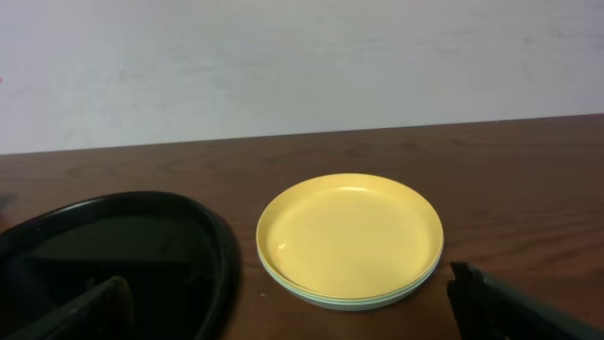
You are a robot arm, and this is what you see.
### Give a pixel on the yellow plate, and its distance along the optical axis in inches.
(x=349, y=234), 14 inches

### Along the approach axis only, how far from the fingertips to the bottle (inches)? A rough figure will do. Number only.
No bottle in view.

